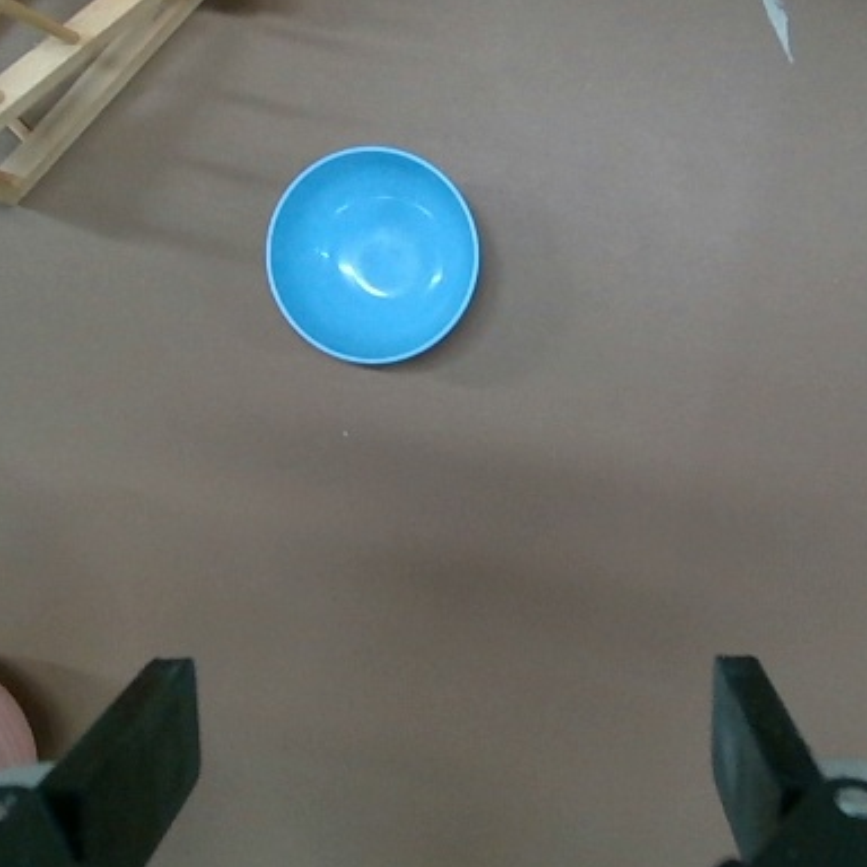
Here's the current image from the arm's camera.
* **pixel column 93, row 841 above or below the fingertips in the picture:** Below
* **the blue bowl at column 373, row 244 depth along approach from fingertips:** 42.6 centimeters
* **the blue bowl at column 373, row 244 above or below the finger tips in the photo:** Above
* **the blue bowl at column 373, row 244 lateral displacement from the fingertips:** Left by 8.3 centimeters
